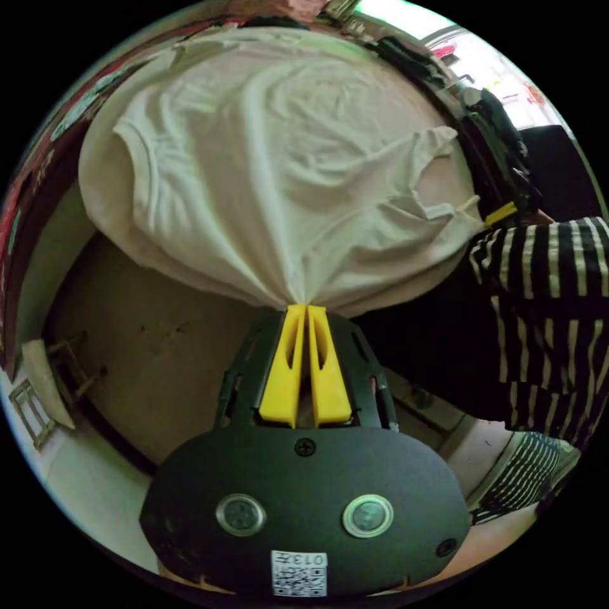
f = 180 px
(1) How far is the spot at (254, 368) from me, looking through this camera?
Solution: 7.6 centimeters
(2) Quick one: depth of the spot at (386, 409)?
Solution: 6.2 centimeters
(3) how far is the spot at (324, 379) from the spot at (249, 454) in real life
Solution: 4.2 centimeters
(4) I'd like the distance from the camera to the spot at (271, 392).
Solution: 6.7 centimeters
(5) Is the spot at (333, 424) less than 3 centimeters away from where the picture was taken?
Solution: Nope
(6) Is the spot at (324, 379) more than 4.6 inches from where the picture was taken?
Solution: Nope
